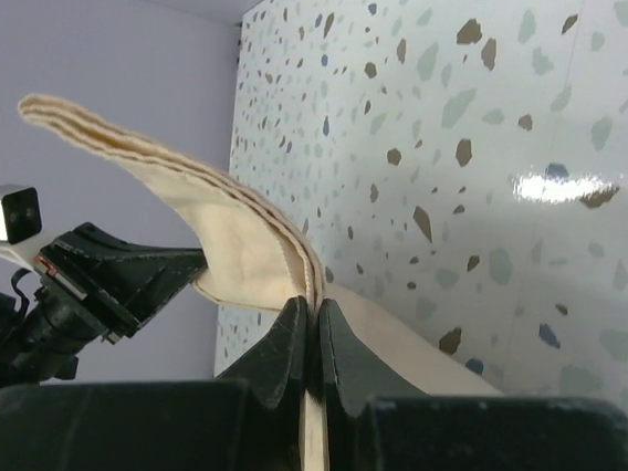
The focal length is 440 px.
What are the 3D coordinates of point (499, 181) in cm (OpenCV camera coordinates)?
(11.8, -3.4, 27.7)

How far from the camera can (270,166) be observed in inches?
23.39

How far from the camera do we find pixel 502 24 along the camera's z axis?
27.8 cm

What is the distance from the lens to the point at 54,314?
1.198 feet

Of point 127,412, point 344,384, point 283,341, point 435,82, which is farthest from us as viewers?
point 435,82

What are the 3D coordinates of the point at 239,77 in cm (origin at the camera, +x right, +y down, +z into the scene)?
(-12.1, -25.4, 71.4)

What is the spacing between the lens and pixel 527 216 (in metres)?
0.258

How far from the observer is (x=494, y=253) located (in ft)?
0.912

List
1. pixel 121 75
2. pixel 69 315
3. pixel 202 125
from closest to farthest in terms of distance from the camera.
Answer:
pixel 69 315
pixel 121 75
pixel 202 125

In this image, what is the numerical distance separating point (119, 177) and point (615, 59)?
0.714 meters

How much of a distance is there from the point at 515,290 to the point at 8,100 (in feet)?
2.419

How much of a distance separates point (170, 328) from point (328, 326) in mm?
790

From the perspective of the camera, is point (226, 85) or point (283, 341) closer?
point (283, 341)

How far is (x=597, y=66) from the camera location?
22.7 cm

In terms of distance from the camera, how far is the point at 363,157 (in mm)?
406

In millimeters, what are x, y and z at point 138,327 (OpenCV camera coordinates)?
(-148, 78, 365)

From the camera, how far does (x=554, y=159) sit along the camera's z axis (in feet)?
0.805

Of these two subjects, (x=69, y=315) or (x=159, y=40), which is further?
(x=159, y=40)

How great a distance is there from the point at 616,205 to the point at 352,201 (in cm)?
23.6

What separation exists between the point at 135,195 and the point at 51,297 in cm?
42.4

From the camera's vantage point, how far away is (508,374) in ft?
0.869

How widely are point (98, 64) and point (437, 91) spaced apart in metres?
0.598

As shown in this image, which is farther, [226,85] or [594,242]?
[226,85]
